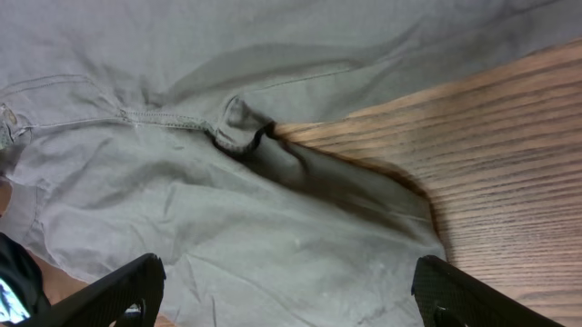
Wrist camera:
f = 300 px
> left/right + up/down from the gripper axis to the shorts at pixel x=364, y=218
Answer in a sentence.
Aligning the claw with the shorts at pixel x=364, y=218 in the end effector's frame takes 5.0 cm to the right and 4.5 cm down.
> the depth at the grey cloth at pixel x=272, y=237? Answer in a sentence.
The z-distance from the camera to the grey cloth at pixel x=272, y=237 is 23.9 cm.
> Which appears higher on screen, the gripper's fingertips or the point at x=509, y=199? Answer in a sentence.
In the photo, the point at x=509, y=199 appears higher than the gripper's fingertips.
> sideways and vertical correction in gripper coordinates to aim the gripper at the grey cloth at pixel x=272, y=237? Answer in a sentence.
Aligning the claw with the grey cloth at pixel x=272, y=237 in the gripper's own frame takes 1.4 cm to the left and 8.4 cm down.
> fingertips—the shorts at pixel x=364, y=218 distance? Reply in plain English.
Distance from the fingertips to the shorts at pixel x=364, y=218: 11.4 cm.
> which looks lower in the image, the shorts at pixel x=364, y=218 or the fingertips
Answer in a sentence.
In the image, the fingertips appear lower than the shorts at pixel x=364, y=218.
